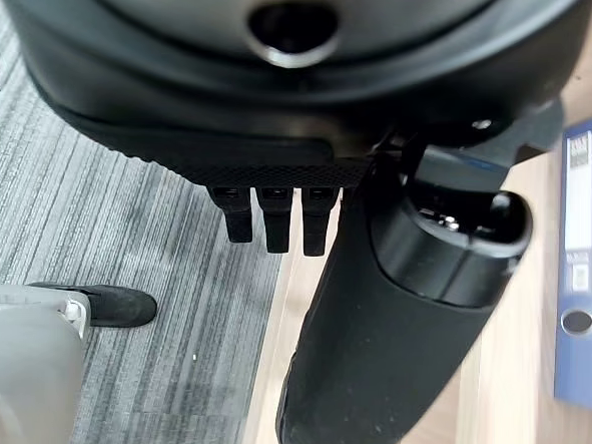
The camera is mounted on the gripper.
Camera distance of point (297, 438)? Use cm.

Approx. 8.7 centimetres

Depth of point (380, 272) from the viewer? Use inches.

Approx. 2.3 inches

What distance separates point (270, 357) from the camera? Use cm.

Approx. 56.1 centimetres

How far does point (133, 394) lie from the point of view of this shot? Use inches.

Approx. 19.9 inches

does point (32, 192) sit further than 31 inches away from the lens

No

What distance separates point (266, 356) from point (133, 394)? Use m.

Approx. 0.230 metres

